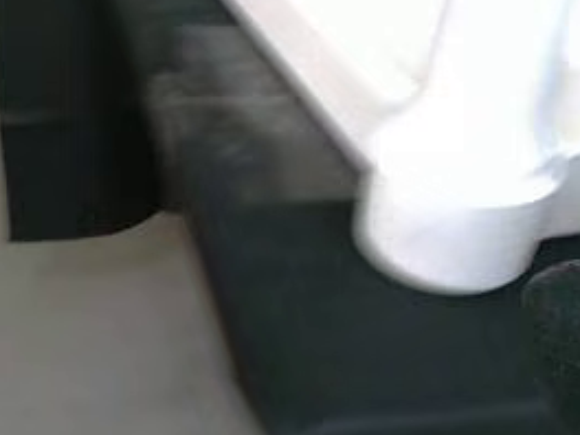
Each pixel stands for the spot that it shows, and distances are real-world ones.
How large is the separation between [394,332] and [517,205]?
50 millimetres

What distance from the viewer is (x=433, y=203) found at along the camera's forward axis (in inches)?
10.55

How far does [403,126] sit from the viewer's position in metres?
0.27

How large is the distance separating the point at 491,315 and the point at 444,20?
0.297ft

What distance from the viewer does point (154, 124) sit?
14.69 inches

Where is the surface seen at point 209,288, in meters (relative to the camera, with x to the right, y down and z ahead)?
(-0.025, 0.023, 0.293)

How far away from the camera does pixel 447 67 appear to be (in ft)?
0.83

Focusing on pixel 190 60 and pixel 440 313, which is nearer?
pixel 440 313

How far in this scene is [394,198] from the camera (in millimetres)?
277

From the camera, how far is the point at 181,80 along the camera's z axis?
395mm

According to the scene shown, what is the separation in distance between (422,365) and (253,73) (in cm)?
18.5

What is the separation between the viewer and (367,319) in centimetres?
27.3

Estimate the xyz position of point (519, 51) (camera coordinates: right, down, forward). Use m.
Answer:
(0.059, -0.043, 0.241)

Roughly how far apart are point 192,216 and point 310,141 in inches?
2.55

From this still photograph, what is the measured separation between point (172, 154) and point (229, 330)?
0.321 feet

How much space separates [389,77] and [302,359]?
0.13m

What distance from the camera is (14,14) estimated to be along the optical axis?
0.99 meters

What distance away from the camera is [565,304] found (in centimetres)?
9.6

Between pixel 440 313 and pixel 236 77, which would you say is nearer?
pixel 440 313

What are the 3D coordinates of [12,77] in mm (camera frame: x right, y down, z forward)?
(-326, -165, 1047)
